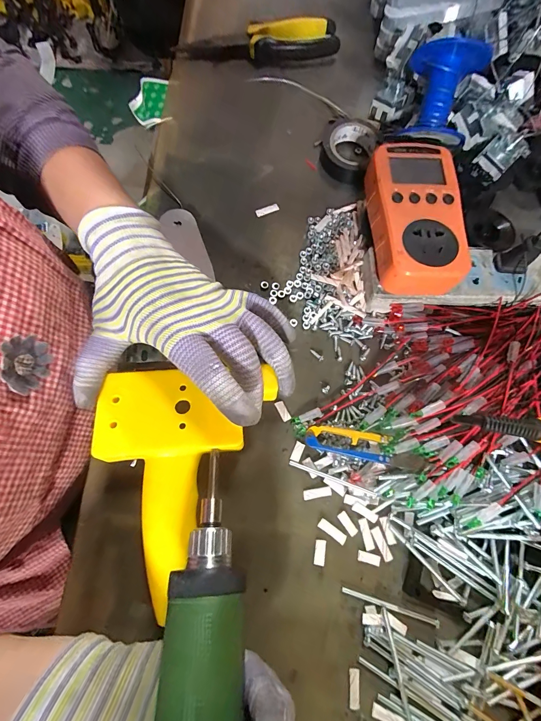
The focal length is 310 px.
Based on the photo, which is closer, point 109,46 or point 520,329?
point 520,329

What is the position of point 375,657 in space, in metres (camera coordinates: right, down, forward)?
(0.074, 0.208, 0.220)

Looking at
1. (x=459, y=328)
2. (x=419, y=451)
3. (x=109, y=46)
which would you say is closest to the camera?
(x=419, y=451)

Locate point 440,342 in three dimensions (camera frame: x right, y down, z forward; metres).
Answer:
(0.143, -0.015, 0.264)

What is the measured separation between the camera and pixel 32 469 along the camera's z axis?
0.676ft

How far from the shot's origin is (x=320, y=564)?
0.234m

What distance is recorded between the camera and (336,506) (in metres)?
0.246

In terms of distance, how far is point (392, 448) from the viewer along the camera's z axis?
24.1 cm

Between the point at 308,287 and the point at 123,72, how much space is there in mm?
1684

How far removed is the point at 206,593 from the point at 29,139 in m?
0.335

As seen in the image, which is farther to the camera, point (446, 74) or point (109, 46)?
point (109, 46)

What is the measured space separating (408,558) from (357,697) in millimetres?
94

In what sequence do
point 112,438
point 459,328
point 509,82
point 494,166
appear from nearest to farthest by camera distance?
point 112,438 → point 459,328 → point 494,166 → point 509,82

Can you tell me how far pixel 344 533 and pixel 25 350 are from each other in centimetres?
25.5

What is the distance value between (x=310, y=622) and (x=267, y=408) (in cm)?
15.5

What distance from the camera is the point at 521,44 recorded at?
1.157ft

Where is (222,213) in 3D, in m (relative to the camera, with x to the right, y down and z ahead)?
(-0.049, -0.149, 0.318)

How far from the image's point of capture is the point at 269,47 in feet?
1.185

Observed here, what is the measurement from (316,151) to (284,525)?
375 mm

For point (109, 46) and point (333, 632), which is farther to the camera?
point (109, 46)

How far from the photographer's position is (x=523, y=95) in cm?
32.3

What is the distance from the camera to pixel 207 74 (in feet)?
1.191

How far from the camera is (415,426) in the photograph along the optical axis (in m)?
0.241
